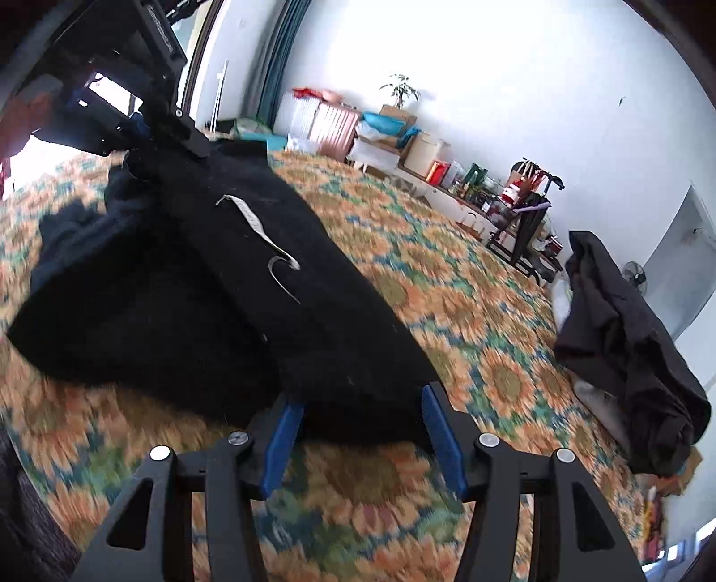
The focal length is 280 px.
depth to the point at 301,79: 6.3 ft.
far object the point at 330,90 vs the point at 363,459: The point at 330,90.
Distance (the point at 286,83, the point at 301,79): 0.6 ft.
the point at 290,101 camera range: 6.5 ft.
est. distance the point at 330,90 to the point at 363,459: 9.1 ft.
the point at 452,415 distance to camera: 0.3 ft.
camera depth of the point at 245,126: 6.6 ft.
